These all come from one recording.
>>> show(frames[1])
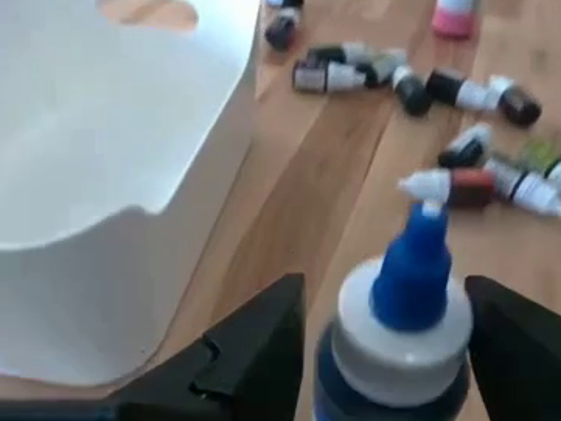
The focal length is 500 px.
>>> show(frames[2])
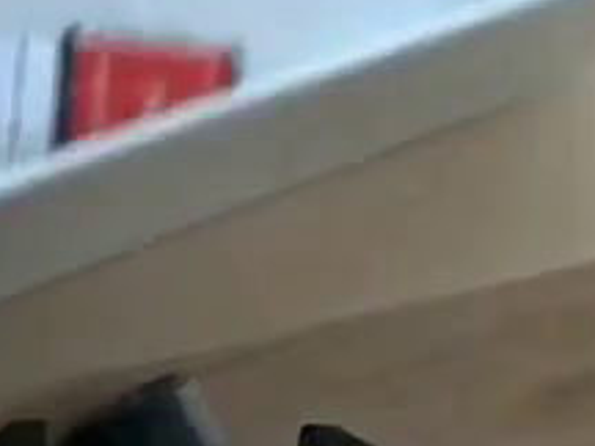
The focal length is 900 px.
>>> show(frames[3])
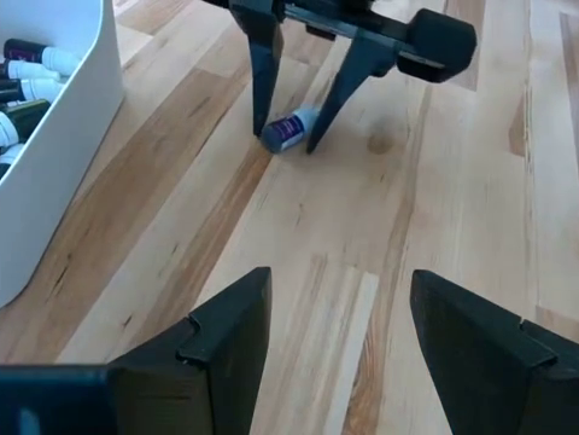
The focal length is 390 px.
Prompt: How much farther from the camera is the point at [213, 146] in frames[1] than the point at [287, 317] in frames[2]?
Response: 8.4 cm

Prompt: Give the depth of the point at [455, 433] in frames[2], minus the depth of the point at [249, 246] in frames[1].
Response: -10.6 cm

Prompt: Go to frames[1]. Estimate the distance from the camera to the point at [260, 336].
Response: ~7.5 cm

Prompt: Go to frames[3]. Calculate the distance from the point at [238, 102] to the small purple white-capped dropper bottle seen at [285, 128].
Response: ~5.5 cm

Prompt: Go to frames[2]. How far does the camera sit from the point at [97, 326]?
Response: ~12.4 cm

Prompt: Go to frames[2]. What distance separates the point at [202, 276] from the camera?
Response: ~13.1 cm

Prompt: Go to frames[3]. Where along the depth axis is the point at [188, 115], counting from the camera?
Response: ~27.9 cm

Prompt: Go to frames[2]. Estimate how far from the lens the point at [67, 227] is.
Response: ~9.6 cm

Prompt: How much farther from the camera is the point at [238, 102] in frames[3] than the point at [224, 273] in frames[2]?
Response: 16.0 cm

